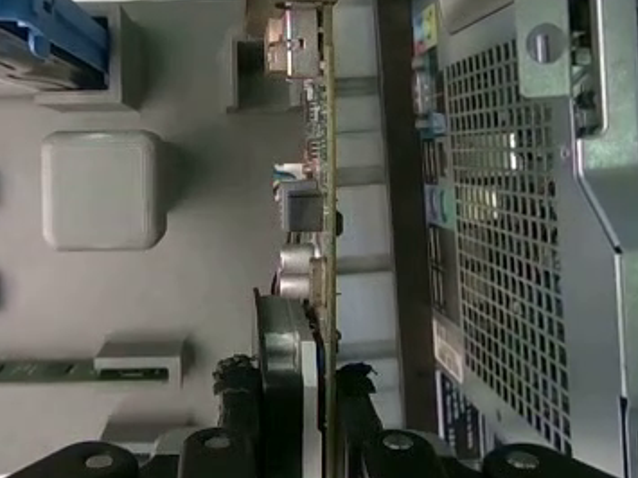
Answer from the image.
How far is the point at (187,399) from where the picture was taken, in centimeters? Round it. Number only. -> 32
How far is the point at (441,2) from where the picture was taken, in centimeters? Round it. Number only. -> 26
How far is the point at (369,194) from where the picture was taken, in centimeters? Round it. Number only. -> 32
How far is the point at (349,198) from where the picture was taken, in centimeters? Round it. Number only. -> 32
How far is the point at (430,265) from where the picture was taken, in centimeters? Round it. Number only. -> 31
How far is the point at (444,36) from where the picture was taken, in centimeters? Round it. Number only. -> 26
